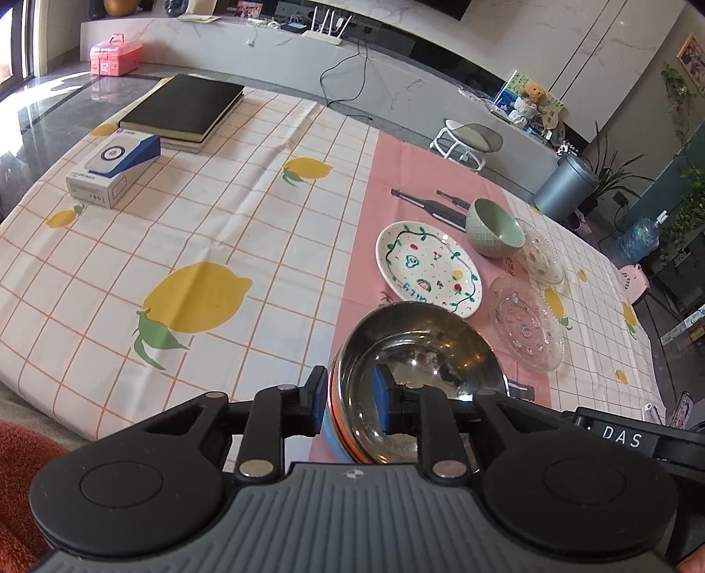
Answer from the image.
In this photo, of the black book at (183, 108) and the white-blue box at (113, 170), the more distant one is the black book.
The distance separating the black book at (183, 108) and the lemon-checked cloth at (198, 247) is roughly 26.3 cm.
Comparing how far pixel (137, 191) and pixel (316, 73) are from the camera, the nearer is pixel (137, 191).
